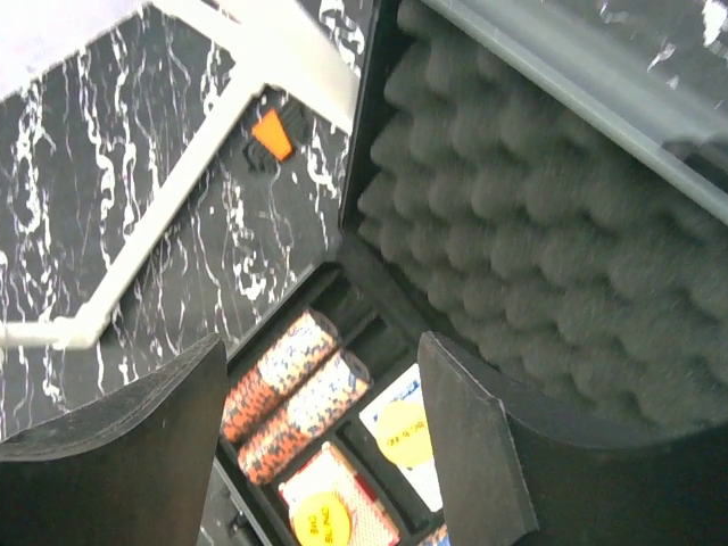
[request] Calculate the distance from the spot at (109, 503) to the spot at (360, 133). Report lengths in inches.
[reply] 10.6
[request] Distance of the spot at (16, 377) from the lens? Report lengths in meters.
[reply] 0.603
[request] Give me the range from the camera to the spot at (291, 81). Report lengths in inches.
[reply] 18.2
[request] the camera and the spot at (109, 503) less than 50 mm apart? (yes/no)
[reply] No
